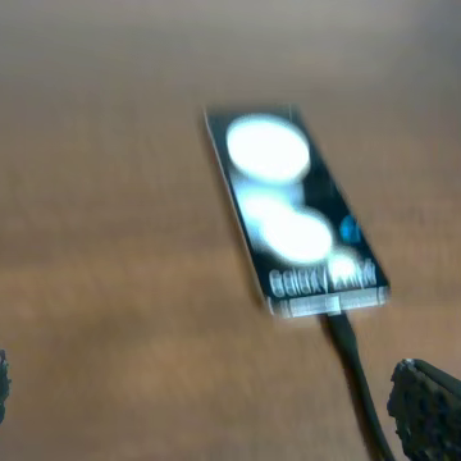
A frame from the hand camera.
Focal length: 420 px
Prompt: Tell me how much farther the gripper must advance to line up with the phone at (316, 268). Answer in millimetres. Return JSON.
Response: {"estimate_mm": 120}

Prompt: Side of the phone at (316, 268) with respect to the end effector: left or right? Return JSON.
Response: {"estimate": "right"}

